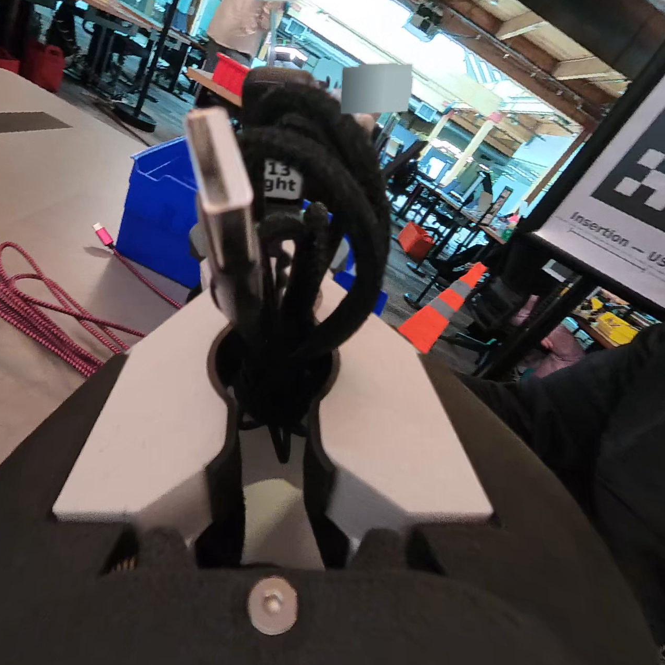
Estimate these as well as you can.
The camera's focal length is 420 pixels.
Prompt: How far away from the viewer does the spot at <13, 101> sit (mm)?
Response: 558 millimetres

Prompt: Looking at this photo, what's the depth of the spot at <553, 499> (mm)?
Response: 72 millimetres

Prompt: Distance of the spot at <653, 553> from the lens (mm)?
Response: 318 millimetres

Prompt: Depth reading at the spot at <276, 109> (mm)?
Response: 77 millimetres

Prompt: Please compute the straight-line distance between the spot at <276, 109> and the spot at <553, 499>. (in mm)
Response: 82 millimetres

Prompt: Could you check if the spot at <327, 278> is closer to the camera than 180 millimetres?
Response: yes

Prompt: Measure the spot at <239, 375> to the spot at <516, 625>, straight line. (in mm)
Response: 75 millimetres

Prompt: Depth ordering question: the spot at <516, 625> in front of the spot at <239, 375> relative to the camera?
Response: yes

